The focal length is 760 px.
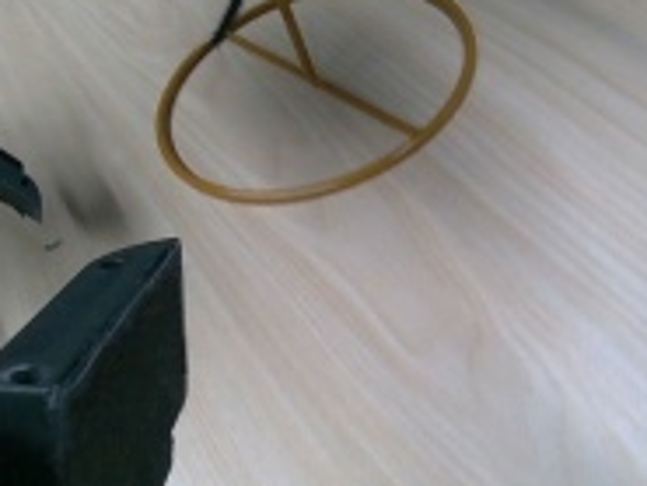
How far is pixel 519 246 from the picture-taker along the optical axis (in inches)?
10.76

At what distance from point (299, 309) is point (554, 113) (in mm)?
132

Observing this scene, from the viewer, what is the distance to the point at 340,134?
0.34 meters

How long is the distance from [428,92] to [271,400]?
15.6 cm

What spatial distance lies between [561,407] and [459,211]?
9.0 centimetres

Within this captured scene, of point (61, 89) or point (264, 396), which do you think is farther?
point (61, 89)

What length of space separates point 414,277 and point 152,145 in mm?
164

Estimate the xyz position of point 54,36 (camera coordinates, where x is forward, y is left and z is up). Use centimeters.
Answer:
(47.8, 16.7, 12.8)

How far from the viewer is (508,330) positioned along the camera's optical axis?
0.834 ft

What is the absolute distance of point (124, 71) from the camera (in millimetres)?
427

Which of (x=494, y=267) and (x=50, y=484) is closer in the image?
(x=50, y=484)

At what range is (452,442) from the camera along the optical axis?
236 mm

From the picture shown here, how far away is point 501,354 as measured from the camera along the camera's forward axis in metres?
0.25

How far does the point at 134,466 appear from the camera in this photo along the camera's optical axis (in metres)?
0.08

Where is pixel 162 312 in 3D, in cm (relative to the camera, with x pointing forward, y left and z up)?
(8.9, 1.8, -0.8)

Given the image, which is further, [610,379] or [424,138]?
[424,138]

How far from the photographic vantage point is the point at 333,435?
0.820ft
